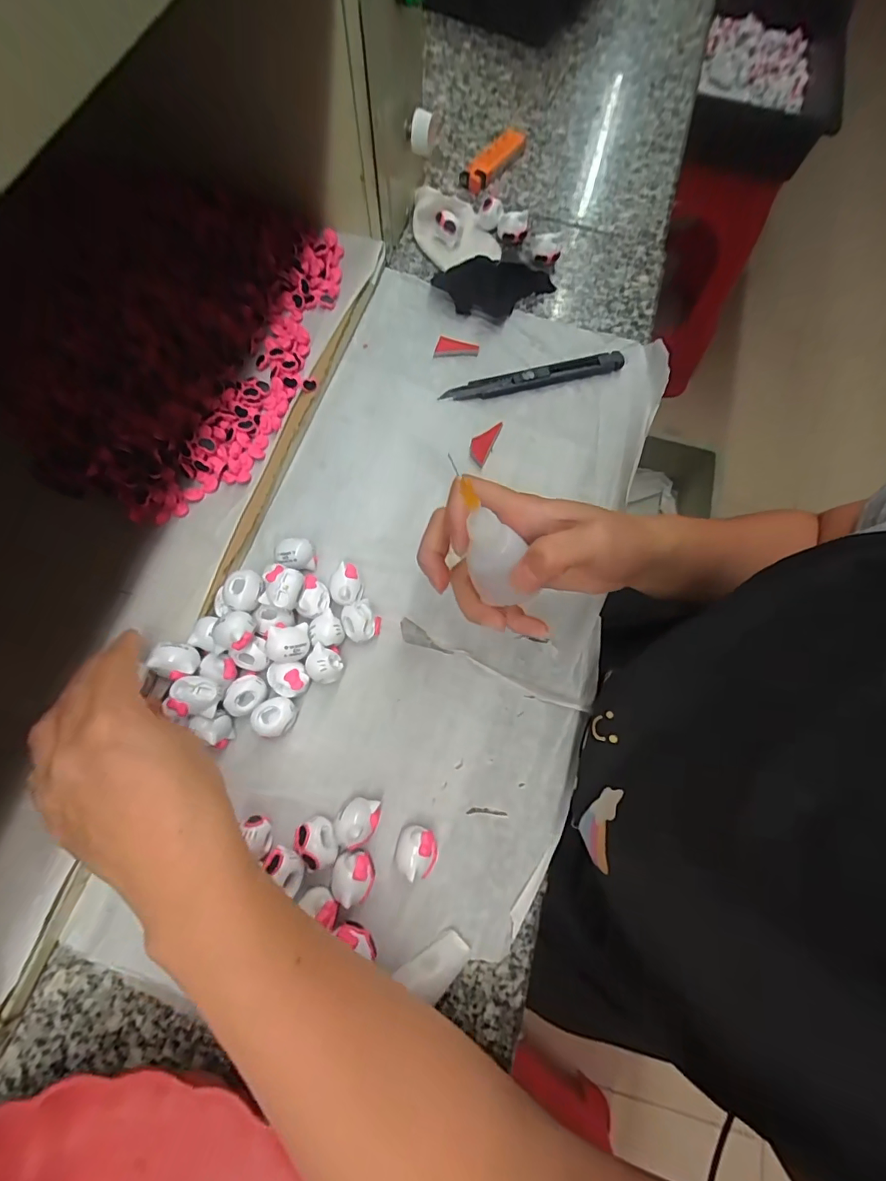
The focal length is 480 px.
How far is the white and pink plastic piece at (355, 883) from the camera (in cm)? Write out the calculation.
Edges: (348, 852), (348, 910)
True size ~ 3.1 cm
Size in the image = 910 - 852 = 58 px
Depth = focal length * true size / size in the image = 480 * 3.1 / 58 = 25.7 cm
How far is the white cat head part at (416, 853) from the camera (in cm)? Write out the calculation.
Edges: (413, 824), (413, 883)
True size ~ 3.3 cm
Size in the image = 883 - 824 = 59 px
Depth = focal length * true size / size in the image = 480 * 3.3 / 59 = 26.8 cm
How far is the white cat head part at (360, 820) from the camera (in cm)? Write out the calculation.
Edges: (357, 796), (357, 848)
True size ~ 2.9 cm
Size in the image = 848 - 796 = 52 px
Depth = focal length * true size / size in the image = 480 * 2.9 / 52 = 26.8 cm
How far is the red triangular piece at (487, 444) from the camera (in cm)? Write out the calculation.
Edges: (500, 421), (478, 467)
True size ~ 3.7 cm
Size in the image = sqrt((500 - 478)**2 + (467 - 421)**2) = 51 px
Depth = focal length * true size / size in the image = 480 * 3.7 / 51 = 34.8 cm
